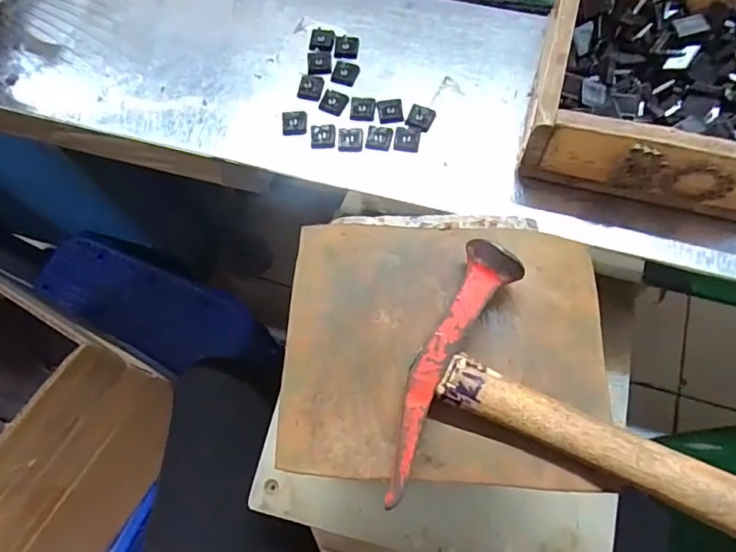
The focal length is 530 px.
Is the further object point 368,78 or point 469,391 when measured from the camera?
point 368,78

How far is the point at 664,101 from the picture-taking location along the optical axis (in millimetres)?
369

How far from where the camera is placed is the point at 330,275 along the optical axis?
32.3cm

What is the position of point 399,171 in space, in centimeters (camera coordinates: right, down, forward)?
(2.3, -7.9, 39.6)

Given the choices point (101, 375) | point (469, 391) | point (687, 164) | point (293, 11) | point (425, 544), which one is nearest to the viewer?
point (469, 391)

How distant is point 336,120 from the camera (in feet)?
1.335

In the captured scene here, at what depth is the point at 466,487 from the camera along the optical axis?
425 mm

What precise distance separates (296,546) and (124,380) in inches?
10.90

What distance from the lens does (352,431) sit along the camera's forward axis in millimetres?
291

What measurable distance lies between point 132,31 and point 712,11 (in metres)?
0.454

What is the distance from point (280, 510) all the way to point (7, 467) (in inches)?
11.82

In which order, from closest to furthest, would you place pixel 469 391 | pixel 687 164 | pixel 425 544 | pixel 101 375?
pixel 469 391
pixel 687 164
pixel 425 544
pixel 101 375

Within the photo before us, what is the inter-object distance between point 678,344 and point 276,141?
107.0 cm

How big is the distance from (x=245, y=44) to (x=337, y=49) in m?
0.080

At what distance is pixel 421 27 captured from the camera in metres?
0.442

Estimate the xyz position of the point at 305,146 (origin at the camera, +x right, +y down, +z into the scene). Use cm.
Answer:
(-4.8, -9.9, 40.4)

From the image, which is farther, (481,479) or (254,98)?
(254,98)

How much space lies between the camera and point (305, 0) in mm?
459

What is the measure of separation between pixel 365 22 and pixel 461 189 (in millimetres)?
173

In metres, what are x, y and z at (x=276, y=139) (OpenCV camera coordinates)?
(-0.071, -0.105, 0.407)

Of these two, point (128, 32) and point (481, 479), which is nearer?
point (481, 479)

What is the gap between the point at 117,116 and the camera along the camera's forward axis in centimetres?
42.5

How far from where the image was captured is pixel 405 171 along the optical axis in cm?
39.6
